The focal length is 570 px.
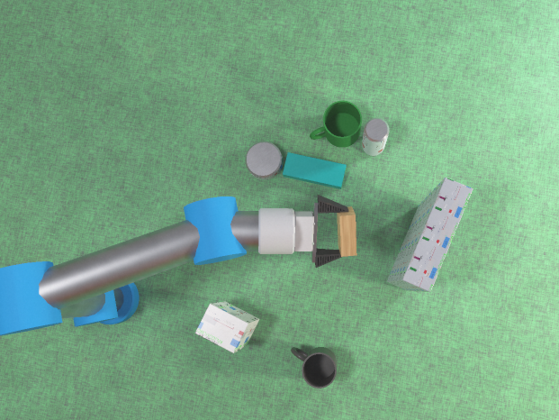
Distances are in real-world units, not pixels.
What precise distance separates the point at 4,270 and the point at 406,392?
0.837 metres

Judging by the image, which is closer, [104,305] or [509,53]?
[104,305]

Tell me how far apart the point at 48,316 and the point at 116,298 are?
1.345 feet

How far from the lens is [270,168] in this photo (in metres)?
1.291

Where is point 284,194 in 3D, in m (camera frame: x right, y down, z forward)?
(0.011, -0.037, 1.315)

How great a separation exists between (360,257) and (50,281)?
67.3 cm

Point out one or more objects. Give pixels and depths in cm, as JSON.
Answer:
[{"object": "mug", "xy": [340, 124], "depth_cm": 131.8}, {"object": "block", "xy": [347, 232], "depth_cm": 90.9}, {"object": "can", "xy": [264, 160], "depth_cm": 129.4}]

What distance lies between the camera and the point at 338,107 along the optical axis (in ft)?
4.203

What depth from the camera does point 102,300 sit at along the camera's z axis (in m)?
1.156

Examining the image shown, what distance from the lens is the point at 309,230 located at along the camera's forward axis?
2.994 feet

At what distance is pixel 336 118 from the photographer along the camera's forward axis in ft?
4.335

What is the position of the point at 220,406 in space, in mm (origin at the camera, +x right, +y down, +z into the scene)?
(-129, 437, 1266)

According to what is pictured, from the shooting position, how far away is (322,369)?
4.098 feet

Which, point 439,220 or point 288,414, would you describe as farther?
point 288,414

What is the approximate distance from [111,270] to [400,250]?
0.657 meters

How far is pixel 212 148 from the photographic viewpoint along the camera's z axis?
1348mm

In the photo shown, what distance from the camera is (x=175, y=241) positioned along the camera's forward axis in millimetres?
879

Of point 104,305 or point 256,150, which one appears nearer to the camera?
point 104,305
